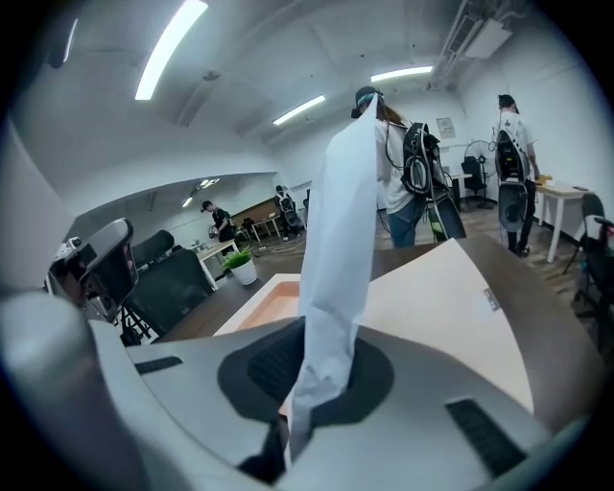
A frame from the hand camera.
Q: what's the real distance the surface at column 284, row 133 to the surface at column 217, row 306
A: about 4.82 m
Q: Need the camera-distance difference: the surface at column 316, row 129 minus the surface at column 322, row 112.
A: about 0.47 m
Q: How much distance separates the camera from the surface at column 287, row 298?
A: about 0.43 m
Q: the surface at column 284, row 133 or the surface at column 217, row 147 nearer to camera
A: the surface at column 217, row 147
